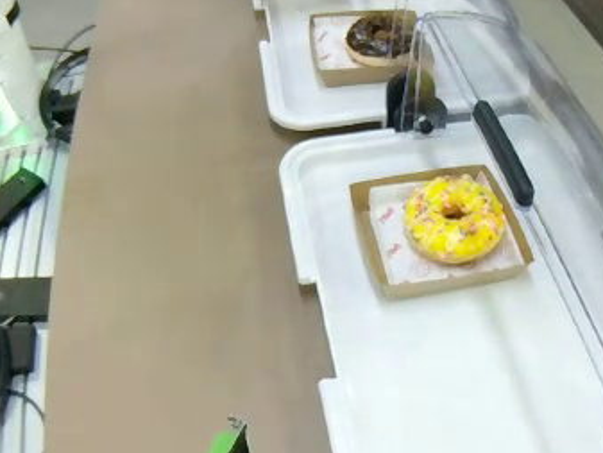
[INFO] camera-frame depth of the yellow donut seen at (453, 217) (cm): 61.0
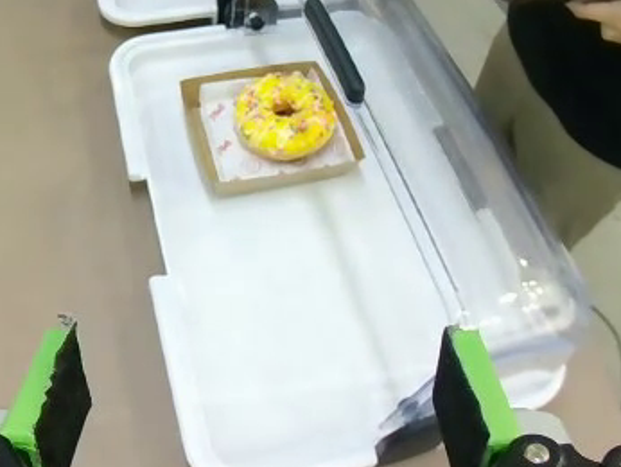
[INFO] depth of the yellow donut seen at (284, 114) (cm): 61.0
